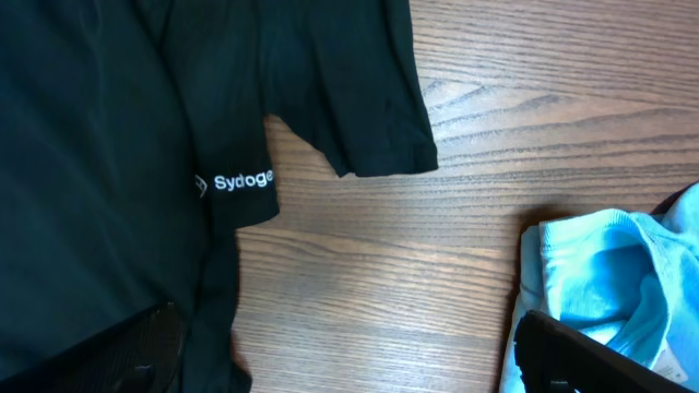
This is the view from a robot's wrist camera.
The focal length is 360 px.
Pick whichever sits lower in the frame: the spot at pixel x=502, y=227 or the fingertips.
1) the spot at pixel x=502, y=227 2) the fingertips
2
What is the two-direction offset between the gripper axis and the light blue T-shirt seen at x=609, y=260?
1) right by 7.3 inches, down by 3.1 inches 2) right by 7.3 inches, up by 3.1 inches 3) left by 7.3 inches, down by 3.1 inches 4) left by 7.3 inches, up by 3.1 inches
1
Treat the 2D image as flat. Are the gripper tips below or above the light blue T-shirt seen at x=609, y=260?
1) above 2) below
2
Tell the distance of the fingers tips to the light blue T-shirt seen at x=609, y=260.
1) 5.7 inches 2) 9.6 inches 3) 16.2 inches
2
